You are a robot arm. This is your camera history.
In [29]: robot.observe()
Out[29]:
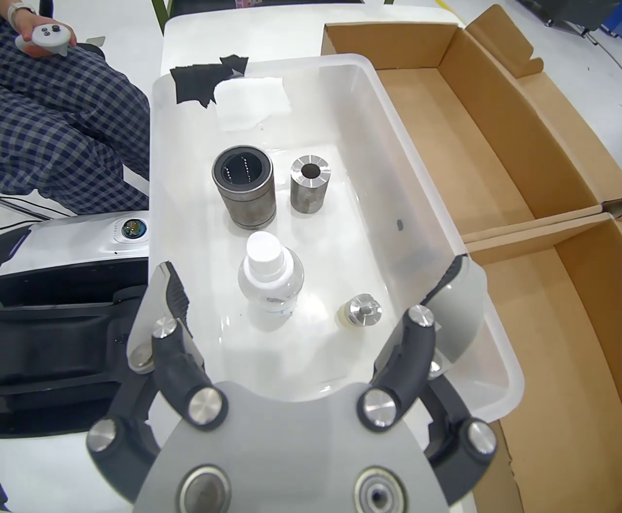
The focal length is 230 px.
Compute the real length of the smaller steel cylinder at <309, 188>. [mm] Around 60 millimetres
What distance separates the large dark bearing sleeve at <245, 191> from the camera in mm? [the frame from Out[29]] Around 187 millimetres
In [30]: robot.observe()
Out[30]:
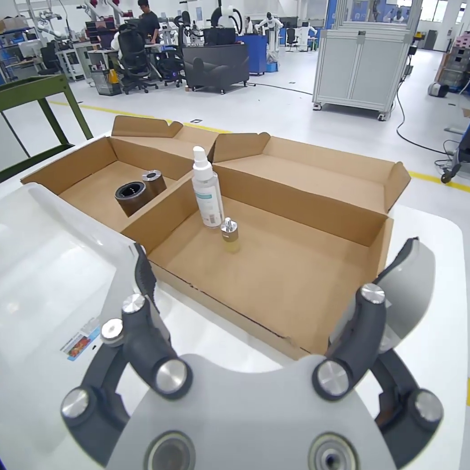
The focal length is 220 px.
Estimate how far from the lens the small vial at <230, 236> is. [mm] Around 327 millimetres
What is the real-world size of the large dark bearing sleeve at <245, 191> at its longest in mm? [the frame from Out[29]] Around 77 millimetres
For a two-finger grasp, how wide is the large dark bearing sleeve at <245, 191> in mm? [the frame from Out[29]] Around 47 millimetres
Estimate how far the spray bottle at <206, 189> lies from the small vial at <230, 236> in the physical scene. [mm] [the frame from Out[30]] Around 80 millimetres
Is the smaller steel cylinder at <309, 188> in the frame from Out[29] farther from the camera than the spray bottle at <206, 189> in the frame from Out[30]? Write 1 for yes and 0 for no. 0
